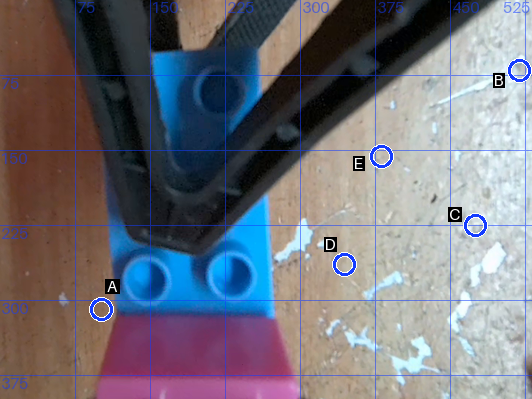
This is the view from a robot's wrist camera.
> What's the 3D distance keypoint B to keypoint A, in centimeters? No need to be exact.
~16 centimetres
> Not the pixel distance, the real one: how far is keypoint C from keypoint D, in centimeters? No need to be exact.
~4 centimetres
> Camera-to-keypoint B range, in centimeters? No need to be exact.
~18 centimetres
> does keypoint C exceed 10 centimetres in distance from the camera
yes
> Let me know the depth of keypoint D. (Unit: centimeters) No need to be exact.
~19 centimetres
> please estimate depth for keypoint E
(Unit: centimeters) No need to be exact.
~18 centimetres
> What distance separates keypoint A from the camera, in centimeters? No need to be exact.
~18 centimetres
